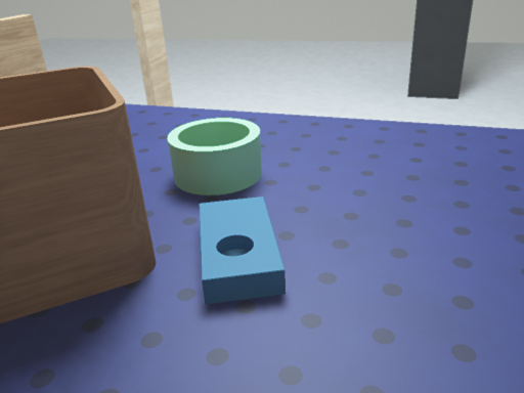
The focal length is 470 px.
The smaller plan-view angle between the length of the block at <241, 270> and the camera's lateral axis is 82°.
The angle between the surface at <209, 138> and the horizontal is 90°.
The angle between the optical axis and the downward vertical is 62°.
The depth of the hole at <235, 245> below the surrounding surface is 13 millimeters.
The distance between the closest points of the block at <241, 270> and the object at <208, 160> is 53 millimeters.
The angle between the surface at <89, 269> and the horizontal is 90°.
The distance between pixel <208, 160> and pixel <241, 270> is 160 millimeters.
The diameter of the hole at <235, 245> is 29 millimeters.
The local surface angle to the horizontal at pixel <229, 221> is 0°.
